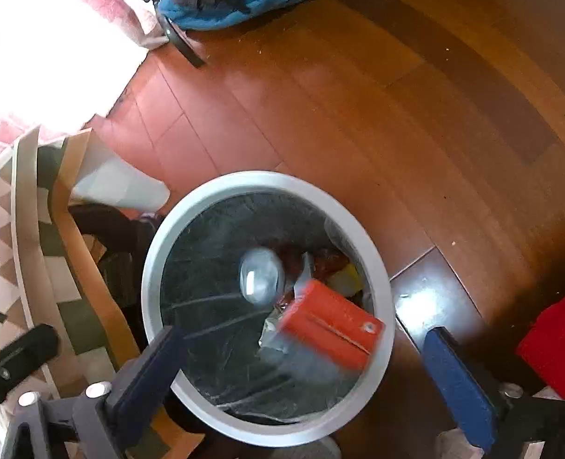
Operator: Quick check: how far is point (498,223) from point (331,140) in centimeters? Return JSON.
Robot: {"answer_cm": 32.9}
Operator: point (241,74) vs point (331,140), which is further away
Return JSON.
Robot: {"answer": "point (241,74)"}
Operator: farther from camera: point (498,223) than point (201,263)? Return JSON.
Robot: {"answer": true}
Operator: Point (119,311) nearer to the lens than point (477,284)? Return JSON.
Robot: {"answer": true}
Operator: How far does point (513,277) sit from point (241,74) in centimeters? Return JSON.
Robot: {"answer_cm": 69.3}
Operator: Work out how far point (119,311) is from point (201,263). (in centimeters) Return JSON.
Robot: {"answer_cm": 14.3}
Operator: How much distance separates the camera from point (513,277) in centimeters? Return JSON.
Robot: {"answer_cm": 35.3}
